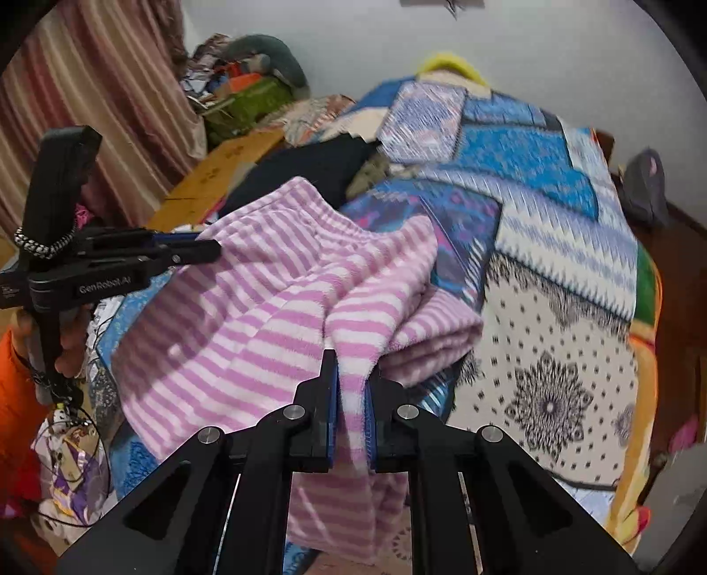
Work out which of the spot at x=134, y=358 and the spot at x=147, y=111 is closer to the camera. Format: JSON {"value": "spot at x=134, y=358"}
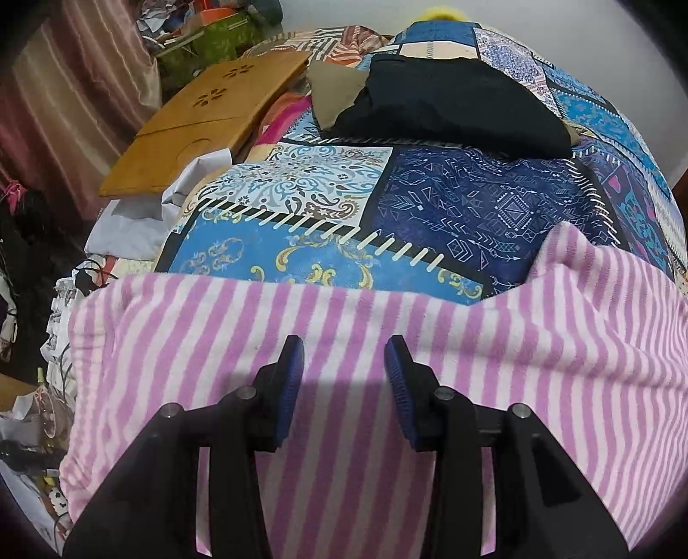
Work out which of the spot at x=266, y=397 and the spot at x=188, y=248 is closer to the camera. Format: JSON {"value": "spot at x=266, y=397"}
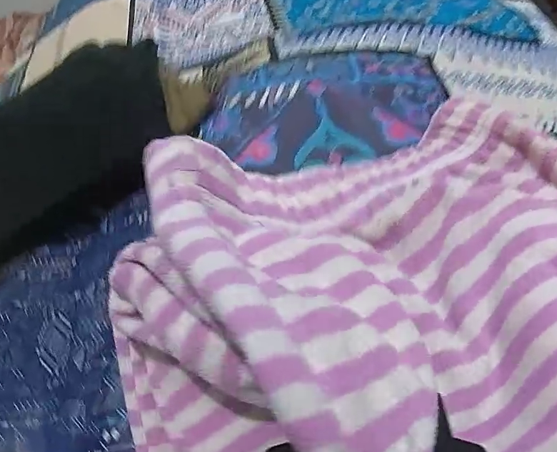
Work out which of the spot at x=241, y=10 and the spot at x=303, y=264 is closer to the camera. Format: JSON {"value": "spot at x=303, y=264"}
